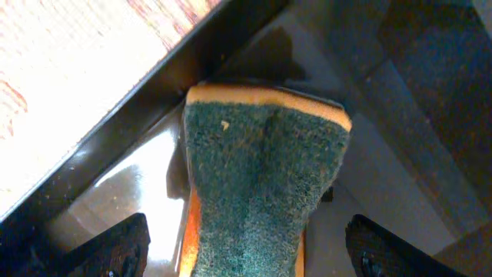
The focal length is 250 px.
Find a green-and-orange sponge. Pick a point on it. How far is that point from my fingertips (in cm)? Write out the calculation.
Where the fingertips would meet: at (245, 227), depth: about 9.5 cm
Green-and-orange sponge: at (261, 185), depth: about 8.2 cm
Ahead = object depth - fingertip depth = 8.2 - 9.5 = -1.3 cm
Right of the fingertips: about 0.5 cm
Down from the fingertips: about -1.9 cm
Distance = sqrt(ahead^2 + right^2 + down^2) = sqrt((-1.3)^2 + 0.5^2 + (-1.9)^2) = 2.4 cm
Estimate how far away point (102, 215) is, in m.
0.12
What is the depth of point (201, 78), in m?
0.10
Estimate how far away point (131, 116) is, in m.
0.07
